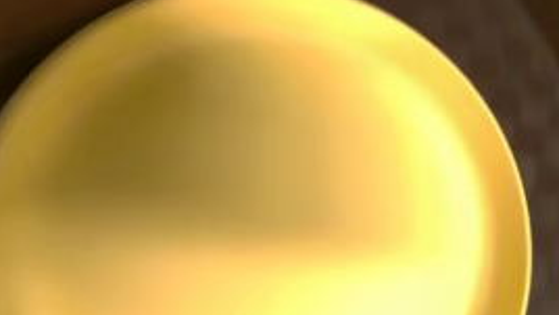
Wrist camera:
Euclidean distance the point at <499, 28> to the pale-yellow plate seen at <251, 234> = 13.1 cm
the pale-yellow plate seen at <251, 234> depth from viewpoint = 24.5 cm
sensor-to-point at <276, 128> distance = 25.5 cm
point-to-point distance the point at <7, 13>–the point at <249, 215> = 12.0 cm
the point at <499, 28> range from camera = 27.1 cm
depth to the point at <236, 53> = 26.0 cm
